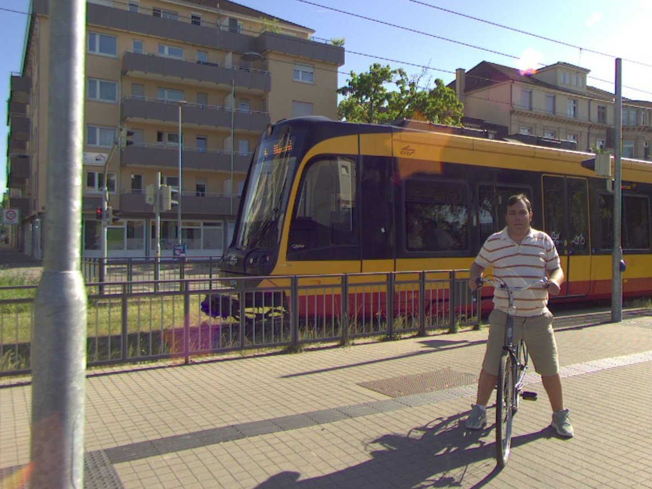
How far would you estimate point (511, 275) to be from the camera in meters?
4.00

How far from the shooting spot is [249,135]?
7740mm

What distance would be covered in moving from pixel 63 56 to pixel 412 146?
7884mm

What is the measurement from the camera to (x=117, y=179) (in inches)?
1372

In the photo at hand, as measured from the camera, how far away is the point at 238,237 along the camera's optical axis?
8014mm

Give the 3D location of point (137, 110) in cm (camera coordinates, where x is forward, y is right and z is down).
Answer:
(3397, -1152, -787)

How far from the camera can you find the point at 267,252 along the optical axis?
313 inches

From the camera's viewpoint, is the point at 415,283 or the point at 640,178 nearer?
the point at 415,283

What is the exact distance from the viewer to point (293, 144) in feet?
26.9

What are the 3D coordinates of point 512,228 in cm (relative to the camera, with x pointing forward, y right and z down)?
(411, 139, -11)

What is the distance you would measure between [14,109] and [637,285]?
48.7m

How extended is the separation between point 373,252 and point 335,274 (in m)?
0.74

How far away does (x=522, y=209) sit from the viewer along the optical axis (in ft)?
13.4

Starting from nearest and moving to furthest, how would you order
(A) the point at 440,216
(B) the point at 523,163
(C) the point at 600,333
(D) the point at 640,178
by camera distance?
(C) the point at 600,333
(A) the point at 440,216
(B) the point at 523,163
(D) the point at 640,178

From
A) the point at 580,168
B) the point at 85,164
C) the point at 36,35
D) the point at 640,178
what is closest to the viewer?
the point at 36,35

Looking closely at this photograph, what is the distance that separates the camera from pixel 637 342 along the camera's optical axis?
7.07 m

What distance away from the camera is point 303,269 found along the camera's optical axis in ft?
27.0

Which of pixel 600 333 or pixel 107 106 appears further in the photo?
pixel 107 106

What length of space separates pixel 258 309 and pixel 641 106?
66.3 m

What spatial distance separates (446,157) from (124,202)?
27.9m

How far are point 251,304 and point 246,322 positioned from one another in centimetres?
124

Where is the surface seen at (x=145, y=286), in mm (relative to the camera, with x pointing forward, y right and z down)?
(6400, -2070, 465)
